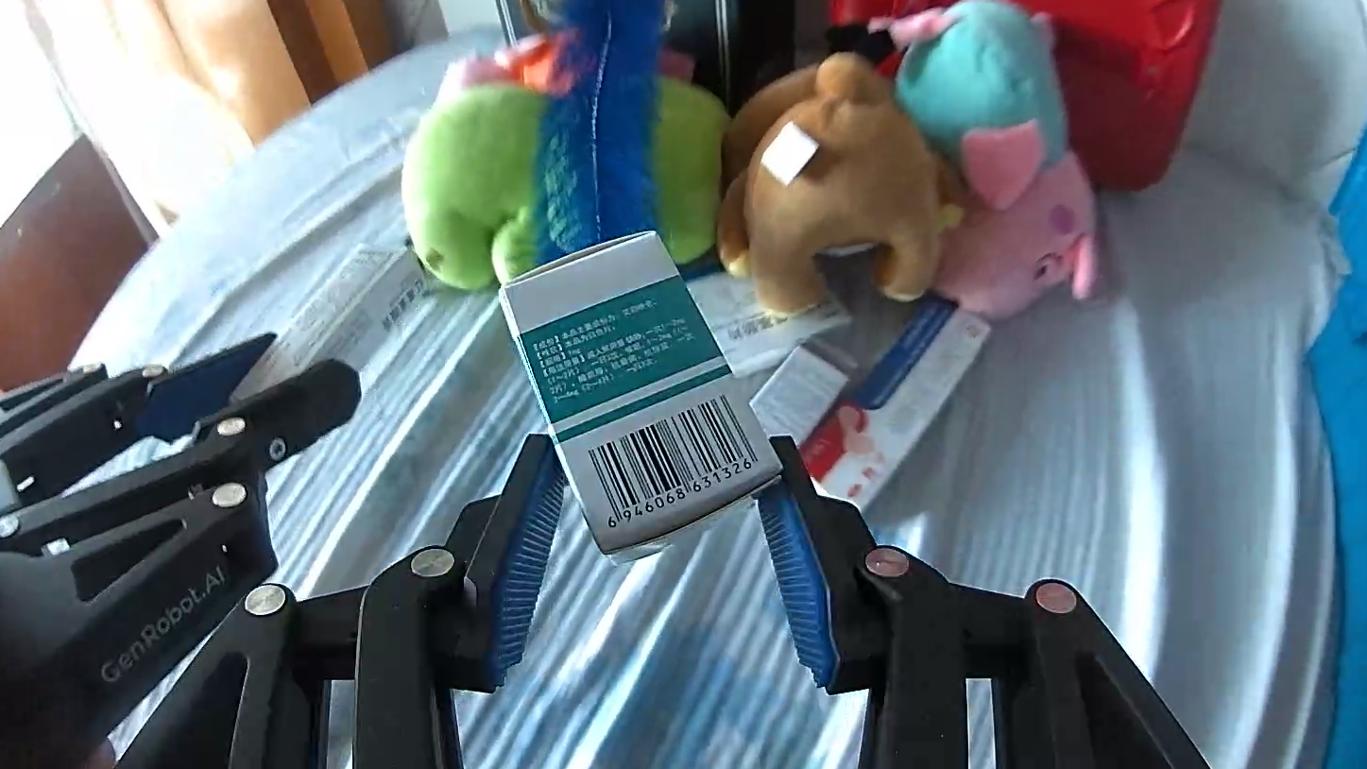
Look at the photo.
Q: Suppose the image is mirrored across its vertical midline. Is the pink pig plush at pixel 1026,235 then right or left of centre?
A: left
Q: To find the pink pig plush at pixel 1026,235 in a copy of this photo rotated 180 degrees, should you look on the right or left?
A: left
